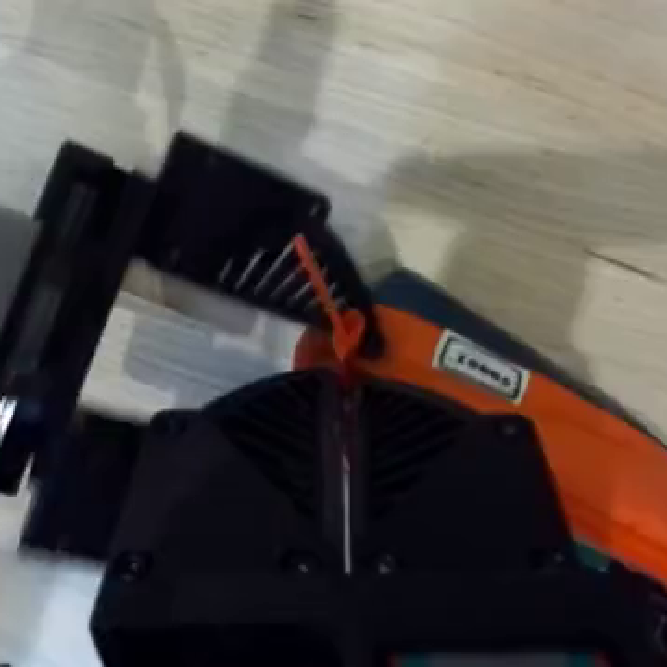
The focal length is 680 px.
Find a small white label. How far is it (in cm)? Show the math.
Location: (480, 367)
Endpoints: (436, 346), (526, 385)
Apparent span = sqrt((526 - 436)**2 + (385 - 346)**2) = 98 px
True span ~ 3.3 cm
Depth = focal length * true span / apparent span = 680 * 3.3 / 98 = 22.9 cm
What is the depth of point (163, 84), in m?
0.312
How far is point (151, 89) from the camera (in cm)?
31.4
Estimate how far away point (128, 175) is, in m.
0.168
